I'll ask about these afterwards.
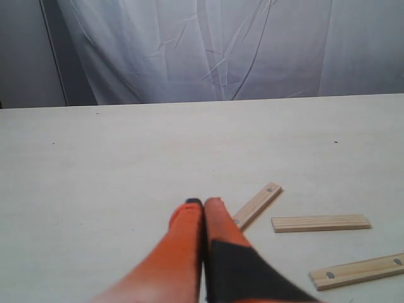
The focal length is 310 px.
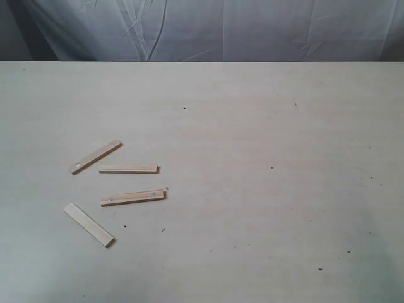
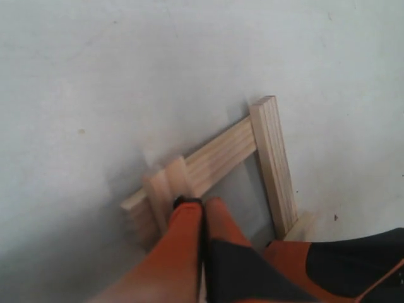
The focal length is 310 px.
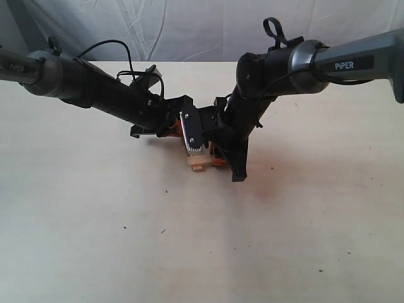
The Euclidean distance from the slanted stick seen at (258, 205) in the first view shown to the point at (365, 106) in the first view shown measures 0.409 m.
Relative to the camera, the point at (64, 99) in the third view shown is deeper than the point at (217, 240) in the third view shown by 0.027 m.
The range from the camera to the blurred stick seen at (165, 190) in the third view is 0.122 m.
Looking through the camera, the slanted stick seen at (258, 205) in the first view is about 0.405 m away.
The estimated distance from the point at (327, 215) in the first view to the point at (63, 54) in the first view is 0.909 m.
